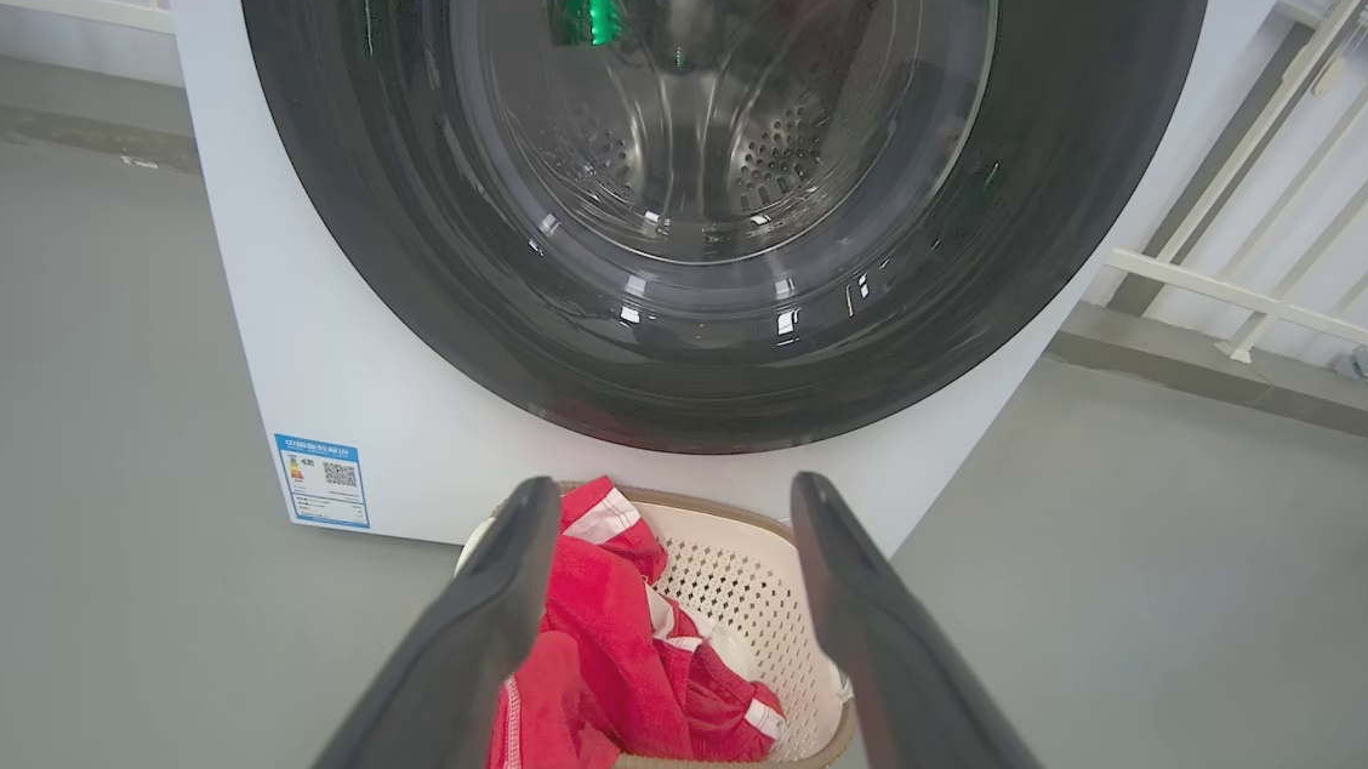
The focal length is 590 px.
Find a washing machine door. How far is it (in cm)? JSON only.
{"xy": [720, 386], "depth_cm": 42.8}
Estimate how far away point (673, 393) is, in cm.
43.0
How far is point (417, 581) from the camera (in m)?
0.584
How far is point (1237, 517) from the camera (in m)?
1.061
